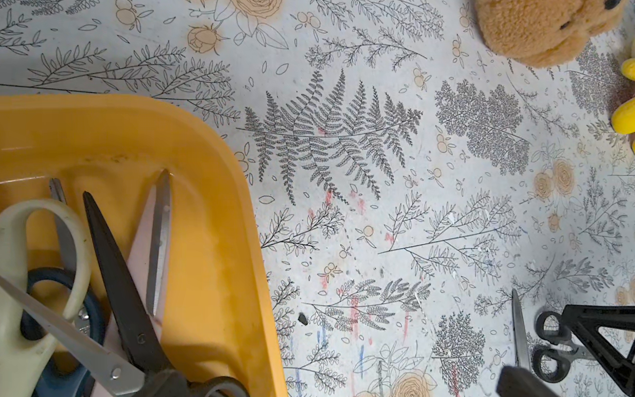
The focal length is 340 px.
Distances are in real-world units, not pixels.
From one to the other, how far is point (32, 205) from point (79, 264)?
0.031m

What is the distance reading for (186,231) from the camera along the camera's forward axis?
0.209 meters

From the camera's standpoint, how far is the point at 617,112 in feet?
1.360

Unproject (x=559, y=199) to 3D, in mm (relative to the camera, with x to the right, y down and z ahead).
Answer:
(269, 1, 362)

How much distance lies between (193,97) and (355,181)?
12.7cm

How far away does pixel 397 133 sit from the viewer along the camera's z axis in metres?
0.284

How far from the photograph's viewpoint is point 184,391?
107 millimetres

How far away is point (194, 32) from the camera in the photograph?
0.749 ft

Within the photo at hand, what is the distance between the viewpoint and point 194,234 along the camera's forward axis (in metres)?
0.211

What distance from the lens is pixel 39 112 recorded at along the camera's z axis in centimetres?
14.0

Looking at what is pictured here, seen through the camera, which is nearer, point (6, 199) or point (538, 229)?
point (6, 199)

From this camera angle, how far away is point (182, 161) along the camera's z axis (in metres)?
0.199

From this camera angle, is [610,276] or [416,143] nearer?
[416,143]

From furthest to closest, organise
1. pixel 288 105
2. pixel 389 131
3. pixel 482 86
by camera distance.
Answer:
1. pixel 482 86
2. pixel 389 131
3. pixel 288 105

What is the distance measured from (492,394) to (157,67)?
14.04 inches

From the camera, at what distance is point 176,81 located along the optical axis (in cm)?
22.1

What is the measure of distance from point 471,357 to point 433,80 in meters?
0.234

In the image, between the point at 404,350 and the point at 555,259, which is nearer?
the point at 404,350

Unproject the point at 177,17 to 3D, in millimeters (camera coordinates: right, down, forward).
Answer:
(-91, -111, 226)

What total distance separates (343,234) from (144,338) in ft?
0.454

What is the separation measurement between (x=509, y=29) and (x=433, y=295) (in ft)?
0.775

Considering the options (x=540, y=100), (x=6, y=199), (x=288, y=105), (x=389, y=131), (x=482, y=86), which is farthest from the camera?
(x=540, y=100)

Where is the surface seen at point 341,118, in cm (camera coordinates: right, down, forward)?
(1.9, -5.9, 26.4)
